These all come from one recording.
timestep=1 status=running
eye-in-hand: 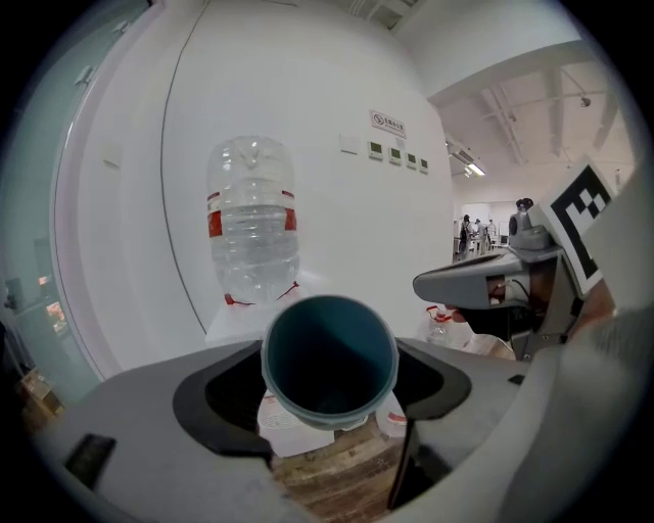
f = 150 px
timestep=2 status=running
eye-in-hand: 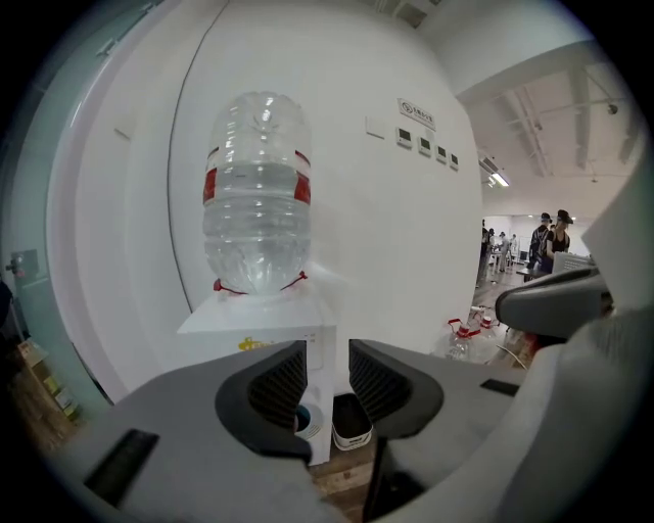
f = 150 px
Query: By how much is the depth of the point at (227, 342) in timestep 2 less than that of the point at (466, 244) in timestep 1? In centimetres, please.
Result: 314.1
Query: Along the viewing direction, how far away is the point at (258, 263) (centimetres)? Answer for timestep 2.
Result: 29.4
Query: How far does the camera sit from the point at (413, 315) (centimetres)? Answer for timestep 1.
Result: 103.6
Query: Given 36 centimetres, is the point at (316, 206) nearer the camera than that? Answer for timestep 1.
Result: No
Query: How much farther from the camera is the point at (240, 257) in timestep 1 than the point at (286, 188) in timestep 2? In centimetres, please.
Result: 6.7
